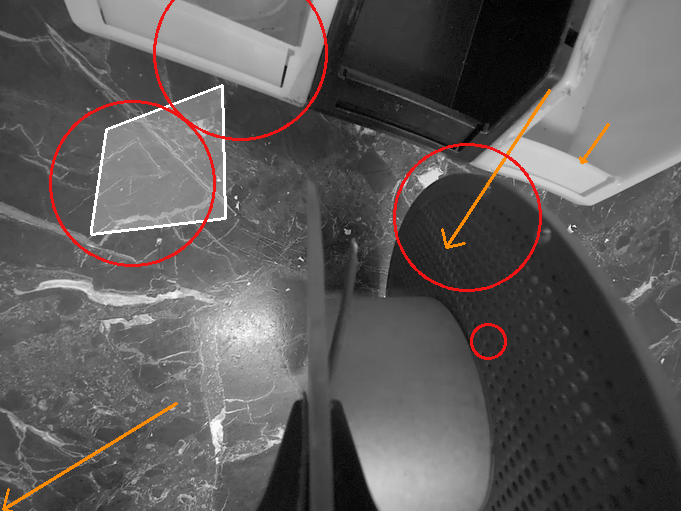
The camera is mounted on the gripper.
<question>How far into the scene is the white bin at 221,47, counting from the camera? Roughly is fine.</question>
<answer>0.14 m.</answer>
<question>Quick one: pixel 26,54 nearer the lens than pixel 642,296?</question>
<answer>Yes.</answer>
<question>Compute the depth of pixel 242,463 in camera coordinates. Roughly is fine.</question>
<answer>0.26 m.</answer>
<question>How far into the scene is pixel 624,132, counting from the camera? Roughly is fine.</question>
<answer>0.23 m.</answer>
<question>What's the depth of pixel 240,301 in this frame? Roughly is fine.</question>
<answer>0.22 m.</answer>
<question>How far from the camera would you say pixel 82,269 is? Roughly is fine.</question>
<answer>0.18 m.</answer>
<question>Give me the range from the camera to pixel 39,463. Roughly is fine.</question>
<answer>0.21 m.</answer>
